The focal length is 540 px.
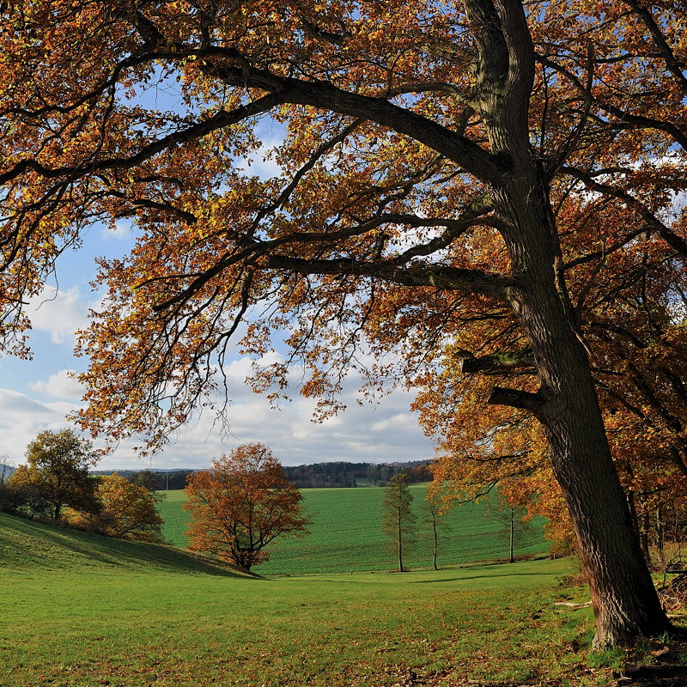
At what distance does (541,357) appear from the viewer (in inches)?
295

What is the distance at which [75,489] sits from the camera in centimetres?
4878

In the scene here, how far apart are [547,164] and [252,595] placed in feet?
79.2

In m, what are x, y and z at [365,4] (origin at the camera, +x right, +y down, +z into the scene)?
(0.42, -6.50, 10.37)

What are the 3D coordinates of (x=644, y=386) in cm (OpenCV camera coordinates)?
(740, 107, 1330)

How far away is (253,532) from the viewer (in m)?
50.0

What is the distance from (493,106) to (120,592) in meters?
25.9

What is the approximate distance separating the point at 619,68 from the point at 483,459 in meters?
13.6

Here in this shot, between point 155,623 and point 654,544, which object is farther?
point 654,544

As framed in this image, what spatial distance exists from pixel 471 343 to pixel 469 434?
6821 mm

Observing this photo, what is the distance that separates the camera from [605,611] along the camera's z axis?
6863mm

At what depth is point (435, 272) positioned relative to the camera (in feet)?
26.2

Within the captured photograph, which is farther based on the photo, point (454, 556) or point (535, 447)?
point (454, 556)

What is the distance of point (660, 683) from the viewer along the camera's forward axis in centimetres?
562

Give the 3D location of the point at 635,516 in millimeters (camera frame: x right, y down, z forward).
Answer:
(8848, 5236, 16359)

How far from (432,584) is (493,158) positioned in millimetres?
34113

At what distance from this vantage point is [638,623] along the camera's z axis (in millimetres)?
6672

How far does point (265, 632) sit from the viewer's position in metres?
15.4

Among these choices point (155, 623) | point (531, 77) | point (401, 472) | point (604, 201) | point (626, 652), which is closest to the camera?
point (626, 652)

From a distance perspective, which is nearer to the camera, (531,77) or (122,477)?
(531,77)

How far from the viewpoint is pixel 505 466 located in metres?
20.9

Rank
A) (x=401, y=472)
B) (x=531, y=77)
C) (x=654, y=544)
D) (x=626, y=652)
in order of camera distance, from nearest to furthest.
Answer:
(x=626, y=652)
(x=531, y=77)
(x=654, y=544)
(x=401, y=472)

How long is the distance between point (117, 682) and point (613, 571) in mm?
9280
